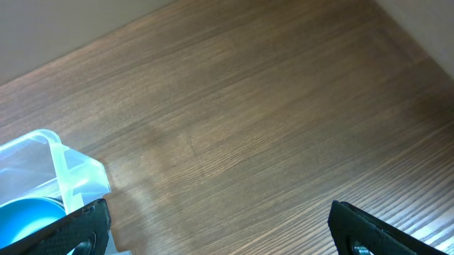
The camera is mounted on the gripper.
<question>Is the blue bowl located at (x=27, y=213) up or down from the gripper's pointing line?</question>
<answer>Shift down.</answer>
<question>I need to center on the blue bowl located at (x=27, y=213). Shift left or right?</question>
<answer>Left.</answer>
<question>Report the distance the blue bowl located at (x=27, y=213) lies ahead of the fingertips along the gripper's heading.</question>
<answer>Close to 7.4 in.</answer>
